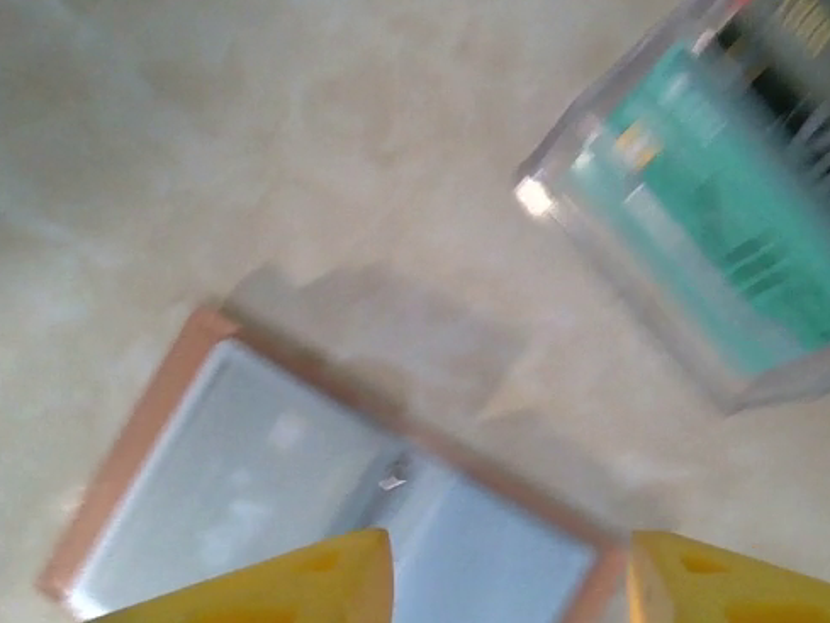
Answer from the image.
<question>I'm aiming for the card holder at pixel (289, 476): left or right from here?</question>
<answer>Left.</answer>
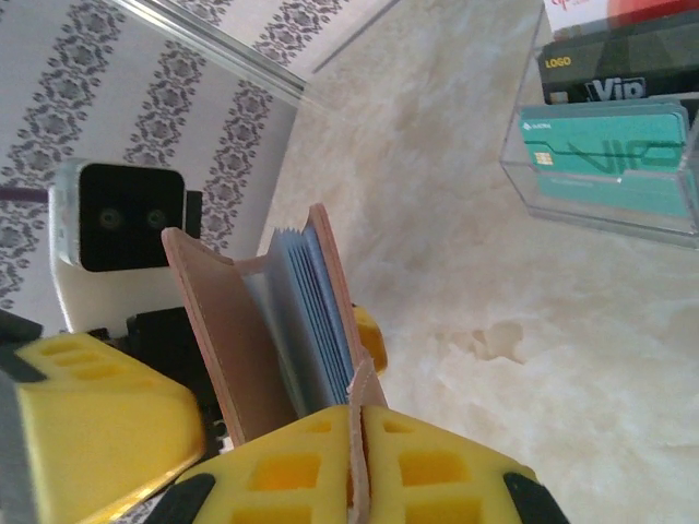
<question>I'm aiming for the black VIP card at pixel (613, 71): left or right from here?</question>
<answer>Right.</answer>
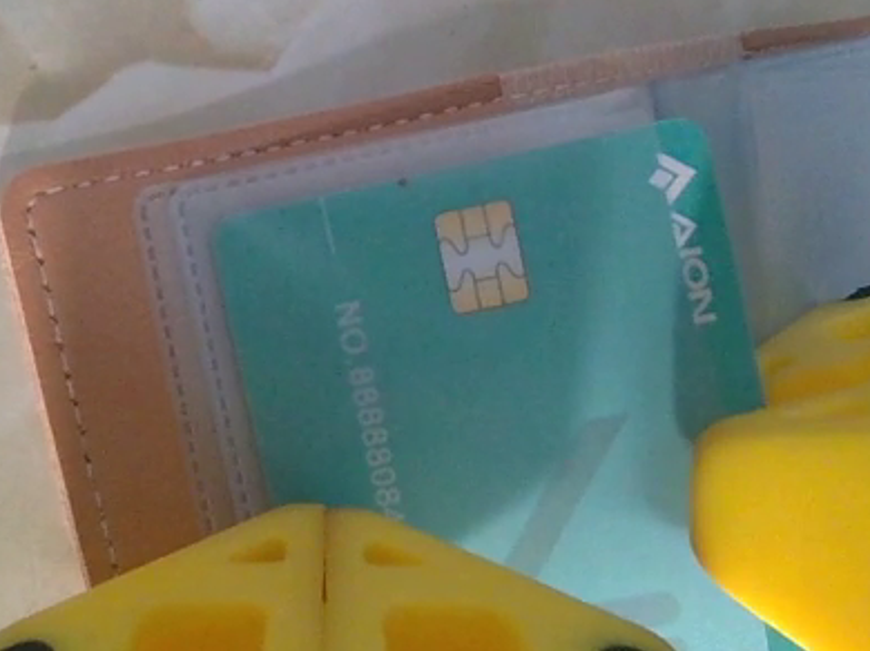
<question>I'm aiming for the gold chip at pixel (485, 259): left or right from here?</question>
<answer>Right.</answer>
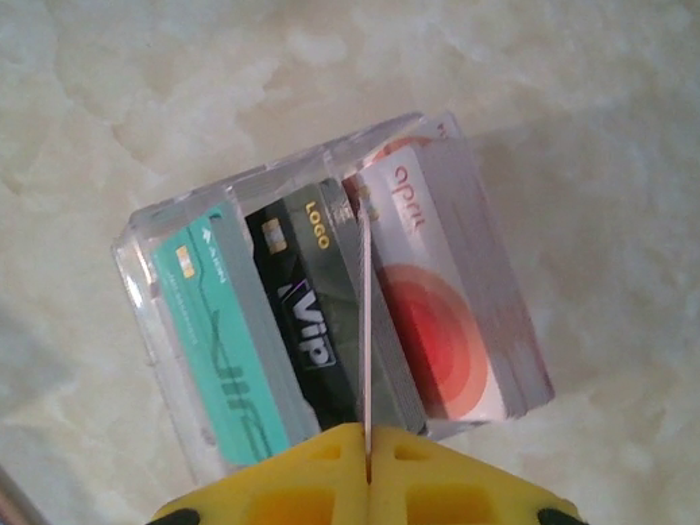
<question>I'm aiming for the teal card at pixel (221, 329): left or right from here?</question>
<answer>Left.</answer>
